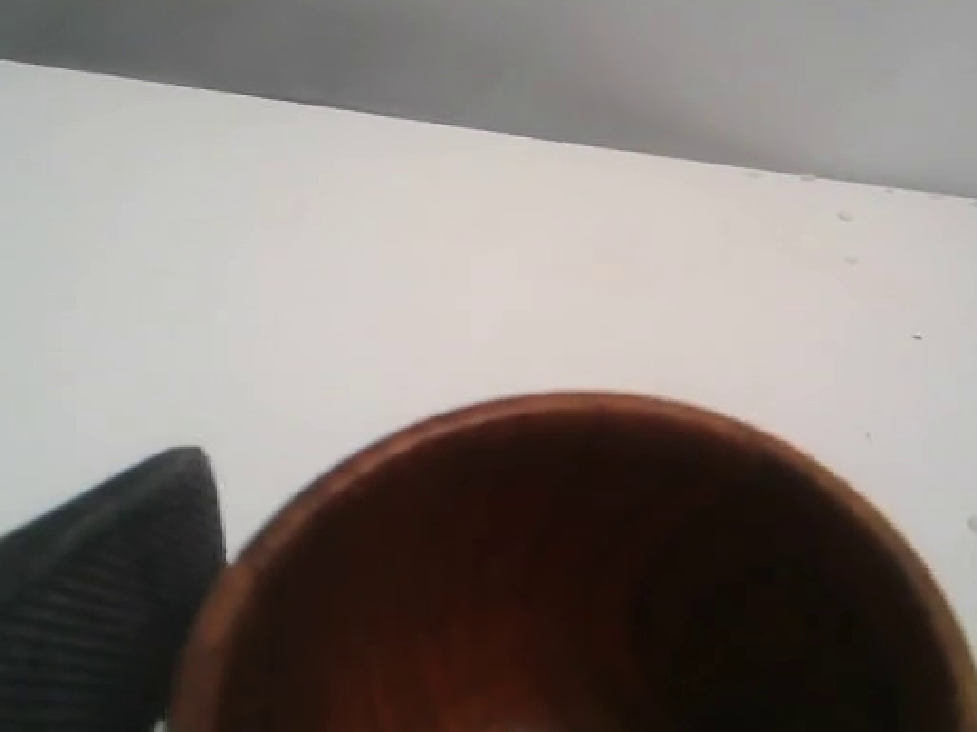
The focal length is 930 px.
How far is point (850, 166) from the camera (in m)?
0.343
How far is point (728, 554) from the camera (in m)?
0.106
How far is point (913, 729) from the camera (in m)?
0.085
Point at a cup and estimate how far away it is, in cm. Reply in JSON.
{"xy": [573, 628], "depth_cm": 11.8}
